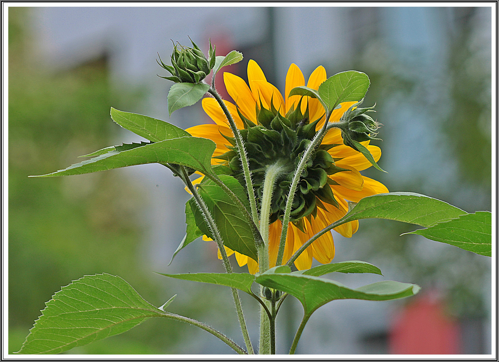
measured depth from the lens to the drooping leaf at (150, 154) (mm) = 490
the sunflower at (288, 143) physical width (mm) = 150
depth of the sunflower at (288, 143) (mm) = 517
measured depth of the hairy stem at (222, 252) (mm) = 504
